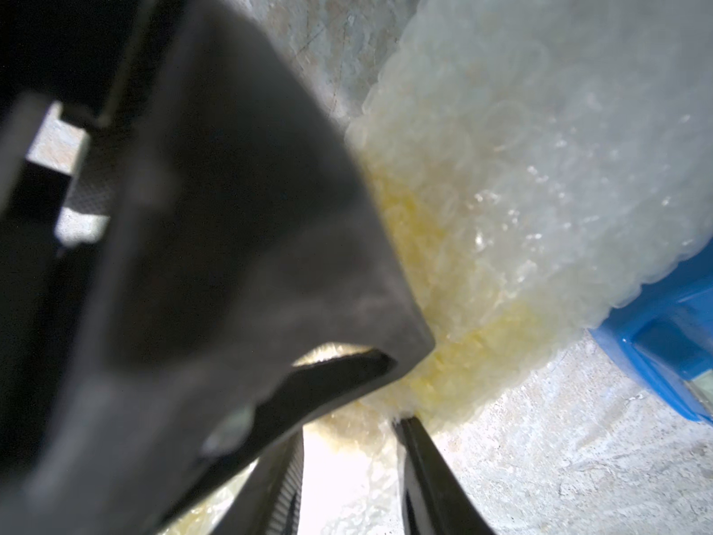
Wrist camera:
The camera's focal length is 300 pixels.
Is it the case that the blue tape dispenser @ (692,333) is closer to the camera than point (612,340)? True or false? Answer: True.
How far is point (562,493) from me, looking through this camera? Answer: 16.9cm.
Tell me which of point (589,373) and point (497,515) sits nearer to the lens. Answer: Point (589,373).
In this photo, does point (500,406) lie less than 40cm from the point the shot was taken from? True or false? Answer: True.
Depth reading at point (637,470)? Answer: 15.9cm.
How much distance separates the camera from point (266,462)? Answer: 7.5cm.
